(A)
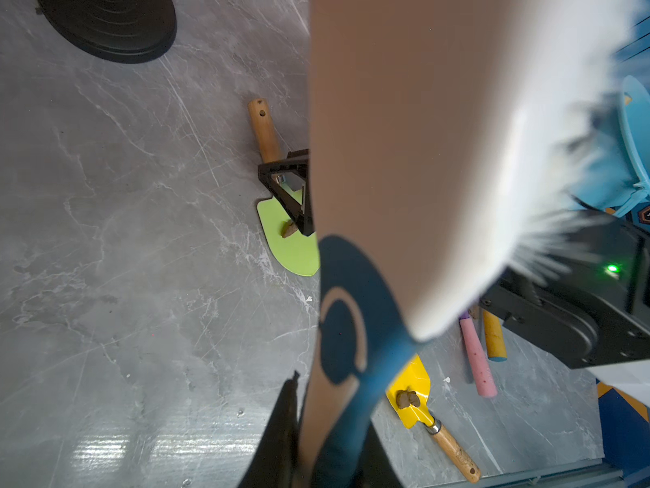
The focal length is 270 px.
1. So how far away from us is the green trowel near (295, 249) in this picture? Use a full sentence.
The green trowel near (295, 249) lies at roughly 32.1 centimeters from the camera.
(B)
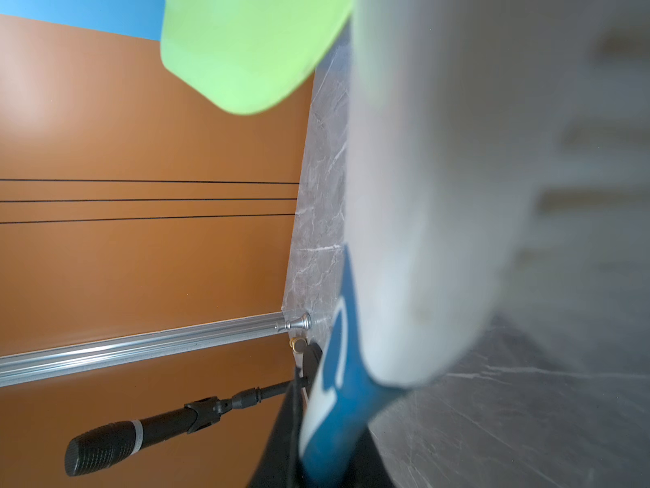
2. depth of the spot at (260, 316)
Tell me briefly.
The spot at (260, 316) sits 78.6 centimeters from the camera.
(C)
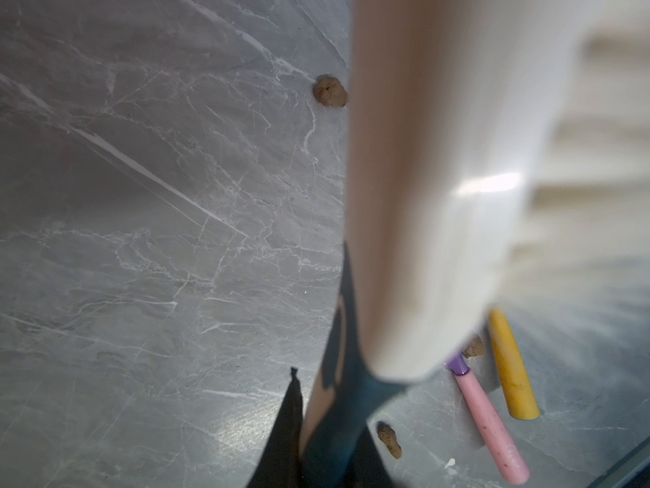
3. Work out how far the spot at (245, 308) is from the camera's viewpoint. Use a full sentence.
The estimated depth of the spot at (245, 308) from the camera is 21.7 centimeters.
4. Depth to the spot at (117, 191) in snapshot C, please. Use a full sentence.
From where the picture was taken, the spot at (117, 191) in snapshot C is about 19.0 centimeters away.
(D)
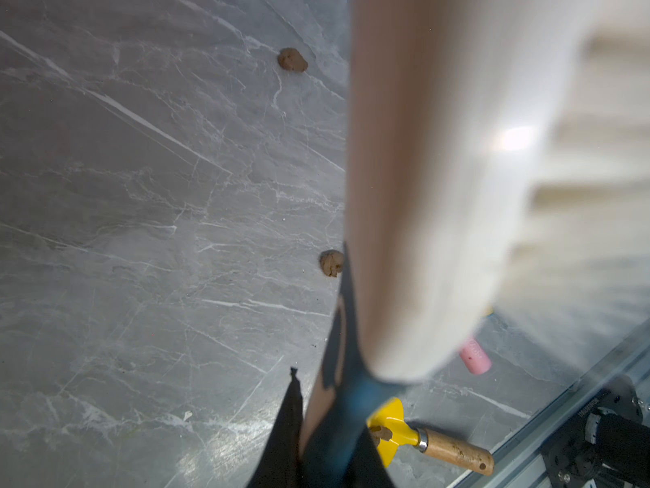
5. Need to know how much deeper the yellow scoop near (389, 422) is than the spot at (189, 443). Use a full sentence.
Relative to the spot at (189, 443), the yellow scoop near (389, 422) is further back by 5.4 centimeters.
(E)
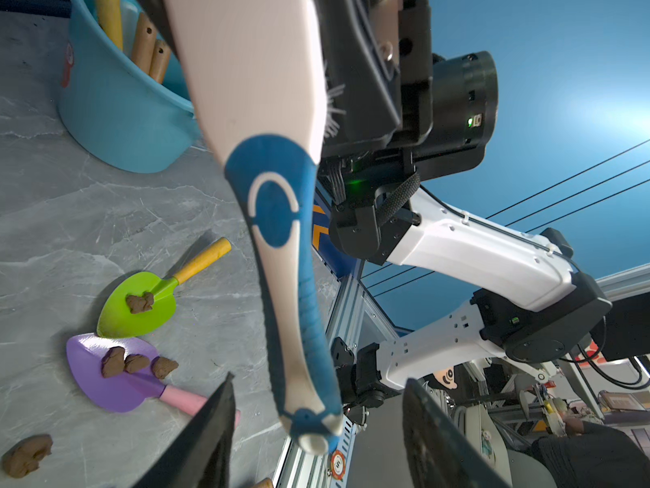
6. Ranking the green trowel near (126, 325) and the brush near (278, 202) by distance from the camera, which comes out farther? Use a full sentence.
From the camera's viewpoint, the farther of the green trowel near (126, 325) and the brush near (278, 202) is the green trowel.
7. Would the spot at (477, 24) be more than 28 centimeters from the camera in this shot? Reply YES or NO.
YES
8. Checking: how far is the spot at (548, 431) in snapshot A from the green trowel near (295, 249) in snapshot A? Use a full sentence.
The Euclidean distance from the spot at (548, 431) in snapshot A to the green trowel near (295, 249) in snapshot A measures 56.7 centimeters.
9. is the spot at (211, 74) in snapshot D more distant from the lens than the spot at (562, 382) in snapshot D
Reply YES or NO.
NO
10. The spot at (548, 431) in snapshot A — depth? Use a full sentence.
The image puts the spot at (548, 431) in snapshot A at a depth of 50.1 centimeters.
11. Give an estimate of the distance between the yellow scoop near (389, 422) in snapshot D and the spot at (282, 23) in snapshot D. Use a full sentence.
A string stretched from the yellow scoop near (389, 422) in snapshot D to the spot at (282, 23) in snapshot D would measure 41.7 centimeters.
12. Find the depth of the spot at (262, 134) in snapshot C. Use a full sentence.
The z-distance from the camera to the spot at (262, 134) in snapshot C is 21.9 centimeters.
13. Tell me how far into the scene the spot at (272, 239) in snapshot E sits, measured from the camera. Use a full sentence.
From where the picture was taken, the spot at (272, 239) in snapshot E is about 7.3 centimeters away.
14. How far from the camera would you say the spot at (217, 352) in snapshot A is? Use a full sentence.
Measured from the camera, the spot at (217, 352) in snapshot A is 27.1 centimeters away.
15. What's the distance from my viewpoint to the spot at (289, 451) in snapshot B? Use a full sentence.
Relative to the camera, the spot at (289, 451) in snapshot B sits at a depth of 6.1 centimeters.
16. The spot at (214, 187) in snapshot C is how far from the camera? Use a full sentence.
From where the picture was taken, the spot at (214, 187) in snapshot C is about 20.9 centimeters away.
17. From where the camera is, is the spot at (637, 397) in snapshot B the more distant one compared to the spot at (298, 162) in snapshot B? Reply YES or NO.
NO
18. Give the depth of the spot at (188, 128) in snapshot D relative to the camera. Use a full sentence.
Seen from the camera, the spot at (188, 128) in snapshot D lies at a depth of 25.5 centimeters.
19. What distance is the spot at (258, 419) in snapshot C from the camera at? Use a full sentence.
The spot at (258, 419) in snapshot C lies at roughly 22.1 centimeters from the camera.
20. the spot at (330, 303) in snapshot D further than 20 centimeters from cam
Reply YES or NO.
YES
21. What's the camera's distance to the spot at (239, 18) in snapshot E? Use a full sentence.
The depth of the spot at (239, 18) in snapshot E is 6.0 centimeters.
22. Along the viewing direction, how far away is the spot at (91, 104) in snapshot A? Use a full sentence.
The z-distance from the camera to the spot at (91, 104) in snapshot A is 25.2 centimeters.
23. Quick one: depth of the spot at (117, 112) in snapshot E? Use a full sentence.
The camera depth at the spot at (117, 112) in snapshot E is 32.4 centimeters.
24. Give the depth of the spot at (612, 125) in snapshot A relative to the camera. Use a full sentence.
Looking through the camera, the spot at (612, 125) in snapshot A is about 41.8 centimeters away.
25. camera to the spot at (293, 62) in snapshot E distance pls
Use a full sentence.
Along the camera's viewing axis, the spot at (293, 62) in snapshot E is 6.2 centimeters out.
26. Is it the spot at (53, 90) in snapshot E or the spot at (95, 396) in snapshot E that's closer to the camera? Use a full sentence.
When the spot at (53, 90) in snapshot E and the spot at (95, 396) in snapshot E are compared by distance to the camera, the closer is the spot at (95, 396) in snapshot E.
